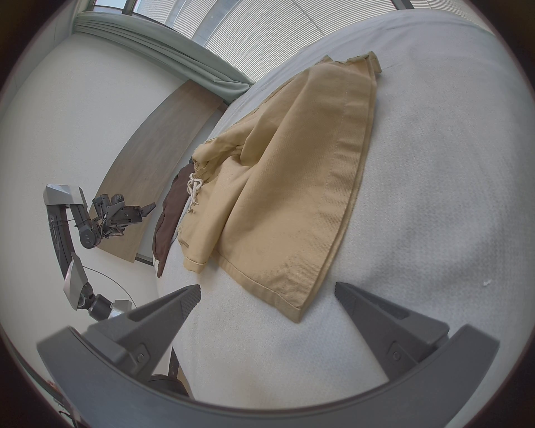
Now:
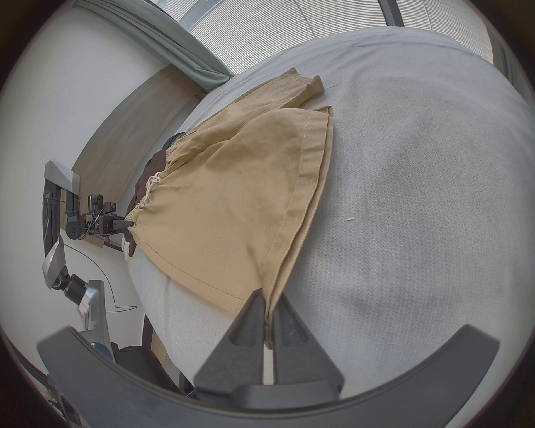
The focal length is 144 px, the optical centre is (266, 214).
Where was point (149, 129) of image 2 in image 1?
[176, 145]
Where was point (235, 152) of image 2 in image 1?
[280, 157]
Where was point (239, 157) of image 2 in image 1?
[288, 164]
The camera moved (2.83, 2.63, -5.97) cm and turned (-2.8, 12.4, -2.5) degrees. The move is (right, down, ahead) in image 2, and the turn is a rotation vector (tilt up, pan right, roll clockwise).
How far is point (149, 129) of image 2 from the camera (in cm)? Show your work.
Same point in image 1: (176, 145)
Lens distortion: too large to triangulate
Estimated depth ≈ 76.5 cm
